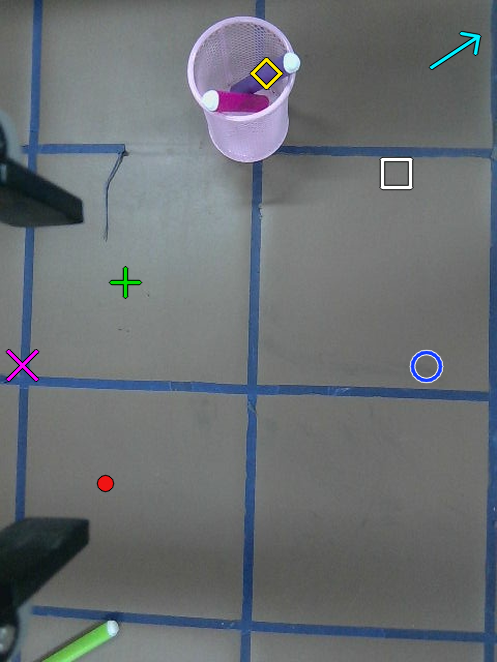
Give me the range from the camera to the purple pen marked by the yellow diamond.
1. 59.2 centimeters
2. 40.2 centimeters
2.
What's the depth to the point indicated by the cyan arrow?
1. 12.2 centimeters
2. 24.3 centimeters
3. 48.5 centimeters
3.
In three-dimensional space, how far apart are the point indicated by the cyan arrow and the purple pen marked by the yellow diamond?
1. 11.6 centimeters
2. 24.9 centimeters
2.
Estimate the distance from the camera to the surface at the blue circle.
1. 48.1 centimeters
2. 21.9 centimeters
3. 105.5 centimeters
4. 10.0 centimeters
1.
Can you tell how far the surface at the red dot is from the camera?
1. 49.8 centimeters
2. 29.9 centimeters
1.
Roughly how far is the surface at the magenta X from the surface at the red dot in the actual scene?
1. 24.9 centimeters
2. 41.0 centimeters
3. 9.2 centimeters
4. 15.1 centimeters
4.
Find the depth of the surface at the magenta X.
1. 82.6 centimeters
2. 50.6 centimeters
2.
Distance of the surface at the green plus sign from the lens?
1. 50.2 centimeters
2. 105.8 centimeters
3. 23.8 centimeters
1.
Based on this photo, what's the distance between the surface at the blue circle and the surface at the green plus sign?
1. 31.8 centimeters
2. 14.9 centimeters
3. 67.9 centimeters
1.
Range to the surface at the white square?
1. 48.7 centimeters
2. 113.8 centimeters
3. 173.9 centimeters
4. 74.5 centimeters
1.
